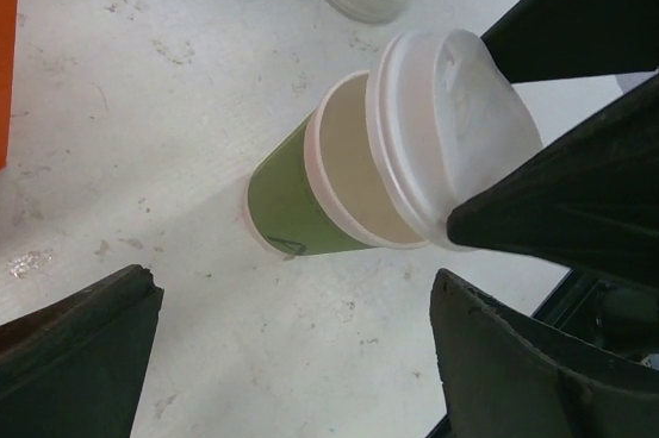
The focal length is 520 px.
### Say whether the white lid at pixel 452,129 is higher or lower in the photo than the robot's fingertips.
higher

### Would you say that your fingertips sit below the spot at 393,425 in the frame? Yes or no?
no

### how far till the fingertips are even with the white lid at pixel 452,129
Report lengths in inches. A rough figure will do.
roughly 2 inches

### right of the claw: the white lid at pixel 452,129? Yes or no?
yes

